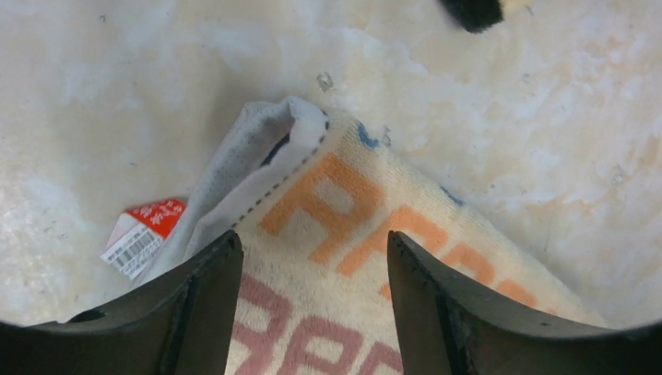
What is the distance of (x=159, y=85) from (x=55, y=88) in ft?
0.11

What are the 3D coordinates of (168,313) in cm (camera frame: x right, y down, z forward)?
(-3.2, 2.5, 7.6)

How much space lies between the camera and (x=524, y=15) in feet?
0.62

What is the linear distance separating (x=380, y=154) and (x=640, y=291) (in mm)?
234

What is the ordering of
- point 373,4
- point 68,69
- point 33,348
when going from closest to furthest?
point 33,348, point 68,69, point 373,4

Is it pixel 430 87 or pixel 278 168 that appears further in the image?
pixel 430 87

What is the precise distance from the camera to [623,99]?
0.22 metres

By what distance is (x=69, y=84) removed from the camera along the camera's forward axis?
134mm

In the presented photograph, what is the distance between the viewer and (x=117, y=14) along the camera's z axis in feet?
0.44

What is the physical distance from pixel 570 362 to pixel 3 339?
2.48 inches

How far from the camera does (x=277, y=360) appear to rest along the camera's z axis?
6.75 inches

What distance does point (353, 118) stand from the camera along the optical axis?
0.16 m

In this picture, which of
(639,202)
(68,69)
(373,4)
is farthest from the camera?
(639,202)

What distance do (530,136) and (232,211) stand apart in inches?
6.12

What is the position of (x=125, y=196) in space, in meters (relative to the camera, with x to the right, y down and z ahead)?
(-0.079, 0.004, 0.149)

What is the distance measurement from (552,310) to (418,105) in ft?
0.43

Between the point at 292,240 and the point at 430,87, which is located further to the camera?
the point at 430,87

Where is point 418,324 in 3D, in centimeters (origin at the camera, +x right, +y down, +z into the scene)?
(2.3, 3.7, 10.8)

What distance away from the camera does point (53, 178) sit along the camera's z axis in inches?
5.48

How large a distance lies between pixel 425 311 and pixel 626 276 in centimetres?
23.5

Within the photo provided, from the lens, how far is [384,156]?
16.3 cm

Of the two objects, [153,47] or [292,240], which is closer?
[153,47]

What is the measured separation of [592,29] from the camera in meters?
0.20
